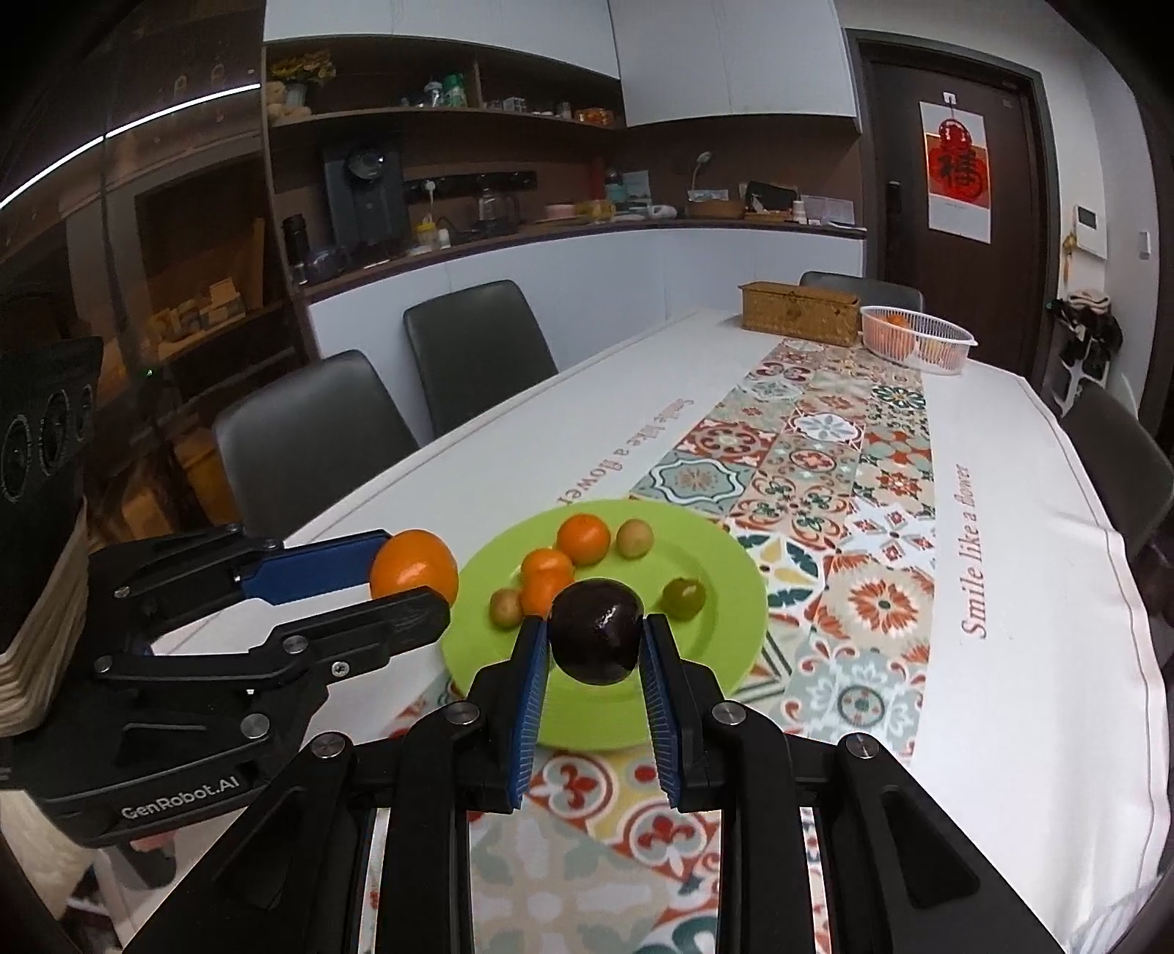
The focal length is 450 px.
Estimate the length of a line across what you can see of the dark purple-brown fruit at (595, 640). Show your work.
Actual size ~ 3.0 cm
Opposite edges: (595, 578), (595, 685)
Apparent size = 685 - 578 = 107 px
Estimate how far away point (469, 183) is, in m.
1.357
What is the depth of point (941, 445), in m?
0.449
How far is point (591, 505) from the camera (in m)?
0.388
